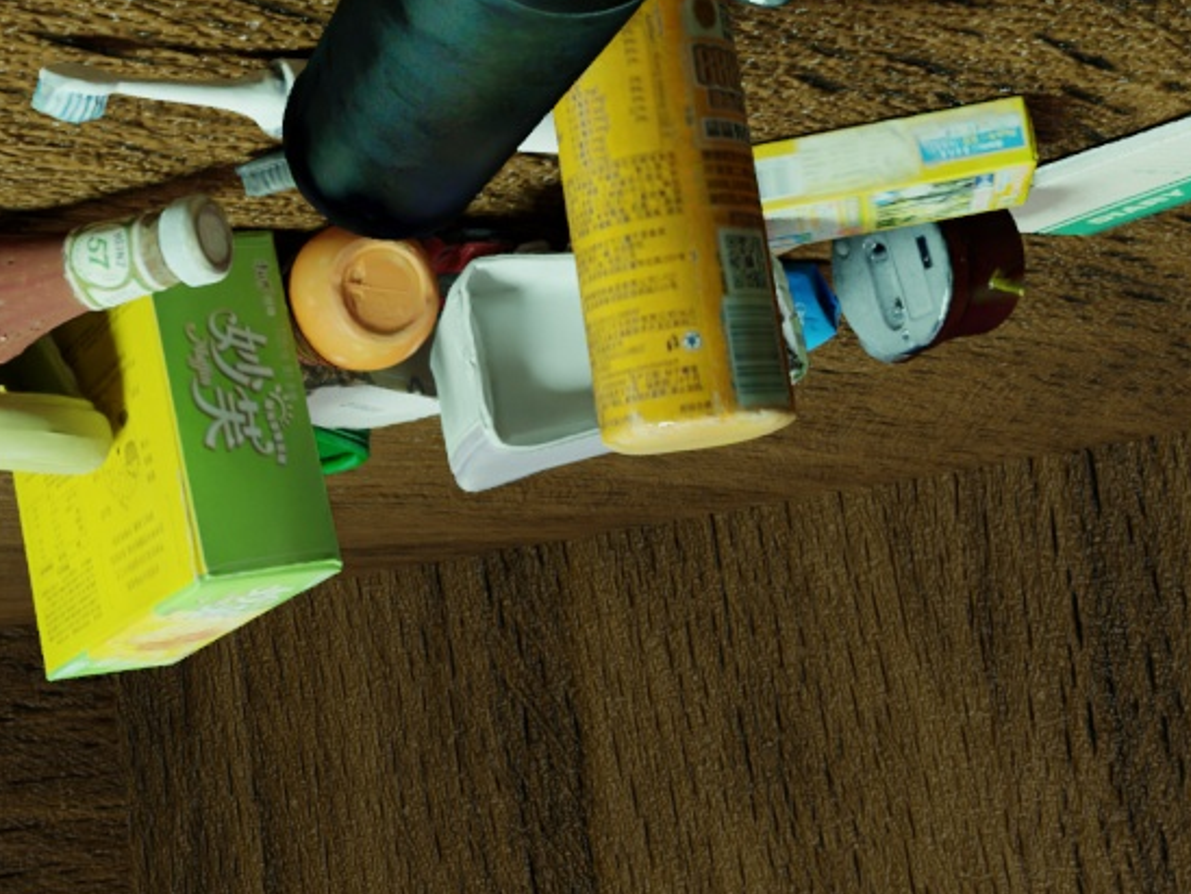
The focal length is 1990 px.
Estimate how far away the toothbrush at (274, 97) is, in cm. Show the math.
Opposite edges: (33, 90), (555, 123)
Actual size across the line of sight ≈ 17.4 cm
Size in the image = √((555 − 33)² + (123 − 90)²) = 523 px
Distance = focal length × actual size ÷ size in the image = 1990 × 17.4 ÷ 523 = 66.2 cm
